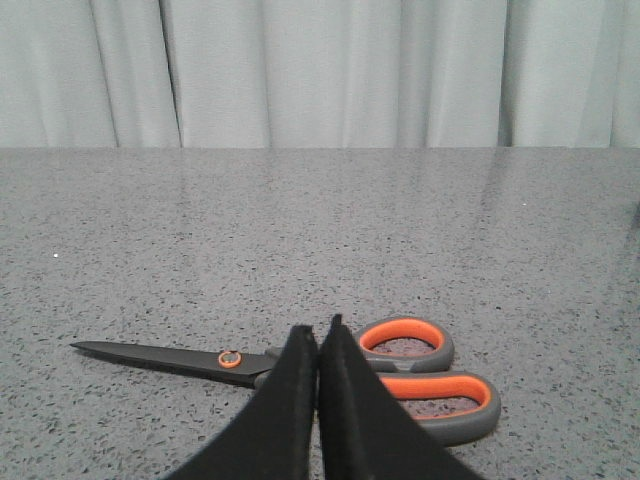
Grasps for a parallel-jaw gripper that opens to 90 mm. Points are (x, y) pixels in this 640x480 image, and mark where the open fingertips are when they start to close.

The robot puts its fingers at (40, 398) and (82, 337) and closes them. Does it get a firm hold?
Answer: No

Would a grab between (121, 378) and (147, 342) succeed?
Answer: Yes

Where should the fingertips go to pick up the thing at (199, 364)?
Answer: [[169, 399], [192, 338]]

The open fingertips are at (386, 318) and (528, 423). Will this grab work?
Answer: Yes

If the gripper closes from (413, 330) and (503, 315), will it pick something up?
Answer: No

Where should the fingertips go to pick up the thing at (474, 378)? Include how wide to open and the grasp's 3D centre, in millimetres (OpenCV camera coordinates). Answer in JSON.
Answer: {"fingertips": [[363, 374], [470, 358]], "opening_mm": 56, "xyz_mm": [48, 71, 241]}

